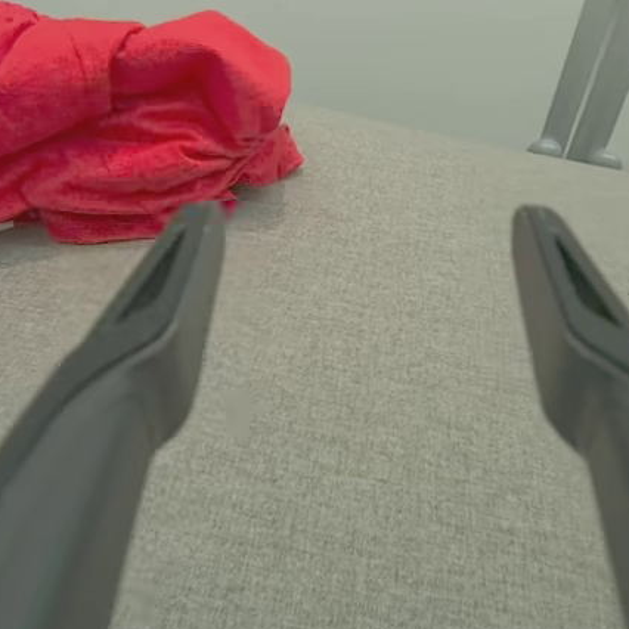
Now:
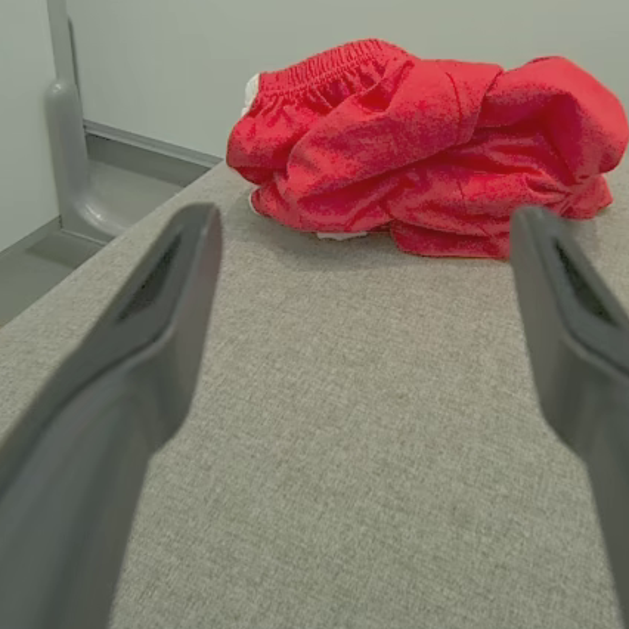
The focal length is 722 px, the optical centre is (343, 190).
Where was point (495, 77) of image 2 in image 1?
[127, 35]
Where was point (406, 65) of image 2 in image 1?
[23, 27]
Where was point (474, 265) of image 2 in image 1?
[139, 247]
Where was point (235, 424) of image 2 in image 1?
out of view
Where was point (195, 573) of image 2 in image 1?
out of view
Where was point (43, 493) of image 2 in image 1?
on the gripper
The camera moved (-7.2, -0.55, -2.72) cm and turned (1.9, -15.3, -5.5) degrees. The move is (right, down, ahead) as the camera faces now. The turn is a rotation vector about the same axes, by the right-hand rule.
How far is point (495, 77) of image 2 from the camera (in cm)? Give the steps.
Same point in image 1: (127, 35)
Lens distortion: small
Corrected for the turn = (127, 35) rotated by (-1.9, 15.3, 5.5) degrees = (340, 56)
Disparity in x = 340 - 495 = -155 px
Pixels from centre = 340 - 343 = -3 px
Depth = (focal length · move right - pixels from centre · move ahead) / disparity = (722 · (-7.2) - (-3) · (-2.72)) / (-155) = (-5198.4 - 8.16) / (-155) = -5206.56 / (-155) = 33.6 cm
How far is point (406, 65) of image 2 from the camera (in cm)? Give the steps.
Same point in image 1: (23, 27)
Lens distortion: small
Corrected for the turn = (23, 27) rotated by (-1.9, 15.3, 5.5) degrees = (249, 44)
Disparity in x = 249 - 406 = -157 px
Pixels from centre = 249 - 343 = -94 px
Depth = (focal length · move right - pixels from centre · move ahead) / disparity = (722 · (-7.2) - (-94) · (-2.72)) / (-157) = (-5198.4 - 255.68) / (-157) = -5454.08 / (-157) = 34.7 cm
